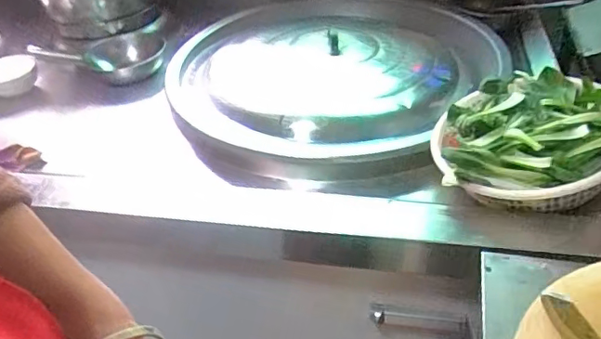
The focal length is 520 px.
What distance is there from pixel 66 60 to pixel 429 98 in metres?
0.90

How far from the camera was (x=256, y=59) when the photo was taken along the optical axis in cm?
134.6

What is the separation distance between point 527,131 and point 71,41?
47.20 inches

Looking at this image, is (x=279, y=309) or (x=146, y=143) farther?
(x=146, y=143)

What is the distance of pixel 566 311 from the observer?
0.56 metres

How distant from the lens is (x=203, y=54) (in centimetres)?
140.3

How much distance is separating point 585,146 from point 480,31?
661 millimetres

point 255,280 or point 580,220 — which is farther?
point 255,280

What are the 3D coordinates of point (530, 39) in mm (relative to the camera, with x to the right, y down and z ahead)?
(593, -335, 1318)

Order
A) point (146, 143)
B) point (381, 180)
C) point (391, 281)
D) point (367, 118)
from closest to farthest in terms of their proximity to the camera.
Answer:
point (391, 281) < point (381, 180) < point (367, 118) < point (146, 143)

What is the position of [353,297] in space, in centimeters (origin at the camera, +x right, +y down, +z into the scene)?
(9.4, 22.7, 92.7)

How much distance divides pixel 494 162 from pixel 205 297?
565 mm

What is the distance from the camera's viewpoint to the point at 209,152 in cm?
102.6

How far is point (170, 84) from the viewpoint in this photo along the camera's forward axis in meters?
1.24

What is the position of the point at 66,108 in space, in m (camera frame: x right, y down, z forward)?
(-0.604, -0.159, 1.367)

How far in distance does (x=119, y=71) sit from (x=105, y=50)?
5.21 inches

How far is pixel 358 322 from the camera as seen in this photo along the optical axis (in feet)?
3.17

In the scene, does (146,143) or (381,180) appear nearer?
(381,180)

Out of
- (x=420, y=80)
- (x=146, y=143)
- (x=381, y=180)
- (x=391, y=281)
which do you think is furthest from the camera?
(x=146, y=143)

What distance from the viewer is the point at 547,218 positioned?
78.7 cm

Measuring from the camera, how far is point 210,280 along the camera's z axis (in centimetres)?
94.5

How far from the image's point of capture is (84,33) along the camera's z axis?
1.42m

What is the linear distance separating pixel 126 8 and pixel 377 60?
30.24 inches
